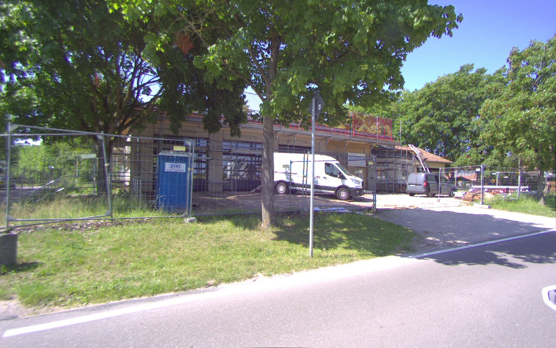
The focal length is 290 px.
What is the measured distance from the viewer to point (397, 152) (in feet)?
99.8

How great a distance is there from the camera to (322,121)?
916 cm

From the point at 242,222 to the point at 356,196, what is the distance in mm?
11613

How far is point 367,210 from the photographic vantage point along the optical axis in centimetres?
1033

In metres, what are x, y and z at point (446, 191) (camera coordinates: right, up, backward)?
(13.32, -1.21, -22.82)

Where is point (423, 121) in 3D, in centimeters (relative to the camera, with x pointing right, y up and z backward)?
(1940, 703, -3851)

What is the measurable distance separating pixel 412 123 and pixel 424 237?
3591 cm

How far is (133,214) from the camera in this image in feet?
22.4

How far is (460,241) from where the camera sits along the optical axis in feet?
22.3

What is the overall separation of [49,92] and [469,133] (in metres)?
44.7

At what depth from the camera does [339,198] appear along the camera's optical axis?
15757 mm

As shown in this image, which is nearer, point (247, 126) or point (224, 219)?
point (224, 219)

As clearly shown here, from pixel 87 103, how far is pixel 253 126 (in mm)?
9883

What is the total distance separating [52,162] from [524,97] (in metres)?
86.3

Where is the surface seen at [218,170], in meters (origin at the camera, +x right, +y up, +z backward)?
(-4.28, 0.38, -19.89)

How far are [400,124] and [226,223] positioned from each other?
38636 mm

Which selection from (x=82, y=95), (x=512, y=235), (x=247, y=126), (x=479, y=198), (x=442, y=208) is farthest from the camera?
(x=247, y=126)

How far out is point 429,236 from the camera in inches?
286

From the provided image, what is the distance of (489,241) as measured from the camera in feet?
22.7

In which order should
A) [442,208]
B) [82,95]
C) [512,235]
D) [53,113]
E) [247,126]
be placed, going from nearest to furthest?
1. [512,235]
2. [82,95]
3. [53,113]
4. [442,208]
5. [247,126]

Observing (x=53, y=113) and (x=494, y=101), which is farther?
(x=494, y=101)

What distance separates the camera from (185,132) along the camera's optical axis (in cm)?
1878

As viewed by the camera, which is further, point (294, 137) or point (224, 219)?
point (294, 137)
